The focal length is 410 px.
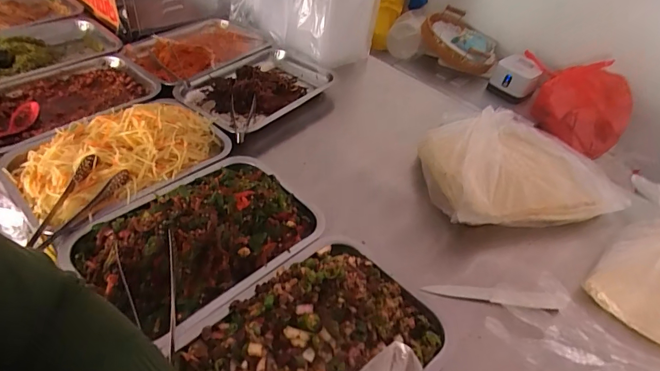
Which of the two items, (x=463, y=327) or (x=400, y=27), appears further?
(x=400, y=27)

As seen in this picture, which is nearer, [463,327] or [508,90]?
[463,327]

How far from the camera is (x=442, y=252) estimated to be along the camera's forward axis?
0.620 m

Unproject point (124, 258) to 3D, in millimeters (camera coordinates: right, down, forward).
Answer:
(-243, 86, 472)

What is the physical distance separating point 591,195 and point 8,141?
3.003ft

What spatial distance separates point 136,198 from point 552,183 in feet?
2.096

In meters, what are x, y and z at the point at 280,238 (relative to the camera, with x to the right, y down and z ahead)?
(-0.067, 0.072, 0.549)

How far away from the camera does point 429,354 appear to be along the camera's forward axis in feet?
1.534

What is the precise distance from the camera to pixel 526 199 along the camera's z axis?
2.098 ft

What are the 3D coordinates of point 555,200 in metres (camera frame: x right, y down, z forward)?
(0.347, 0.024, 0.660)

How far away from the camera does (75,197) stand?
1.718 feet

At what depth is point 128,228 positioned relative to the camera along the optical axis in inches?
19.60

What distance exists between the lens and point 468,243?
0.639m

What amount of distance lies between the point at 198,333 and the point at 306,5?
690mm

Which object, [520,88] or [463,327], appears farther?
[520,88]

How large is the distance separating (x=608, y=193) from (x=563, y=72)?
717 millimetres

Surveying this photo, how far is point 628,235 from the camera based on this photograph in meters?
0.657

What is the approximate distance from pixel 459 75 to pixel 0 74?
4.005 feet

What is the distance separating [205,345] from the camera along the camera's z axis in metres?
0.430

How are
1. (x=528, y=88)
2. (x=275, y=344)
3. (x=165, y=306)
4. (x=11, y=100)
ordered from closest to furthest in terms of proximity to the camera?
(x=275, y=344) < (x=165, y=306) < (x=11, y=100) < (x=528, y=88)

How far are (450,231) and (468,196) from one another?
0.071 m

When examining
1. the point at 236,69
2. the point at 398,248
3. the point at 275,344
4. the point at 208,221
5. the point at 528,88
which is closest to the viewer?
the point at 275,344

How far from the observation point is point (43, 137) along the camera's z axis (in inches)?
23.93
